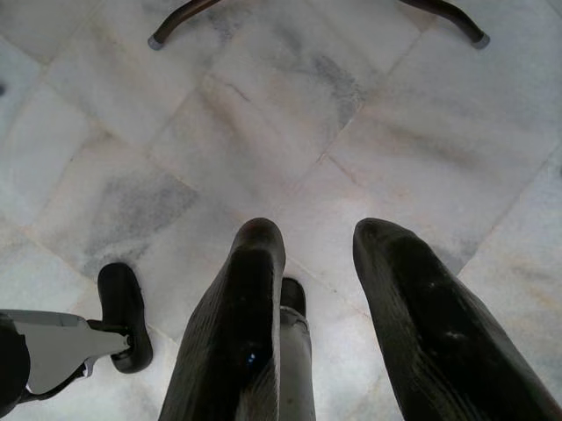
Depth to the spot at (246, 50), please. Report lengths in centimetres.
69.9
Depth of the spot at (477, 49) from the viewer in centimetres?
67.8
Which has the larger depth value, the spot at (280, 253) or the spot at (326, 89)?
spot at (326, 89)
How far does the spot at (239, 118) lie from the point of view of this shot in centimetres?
68.7
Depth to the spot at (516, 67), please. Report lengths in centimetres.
67.3
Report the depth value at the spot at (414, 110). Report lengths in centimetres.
67.2
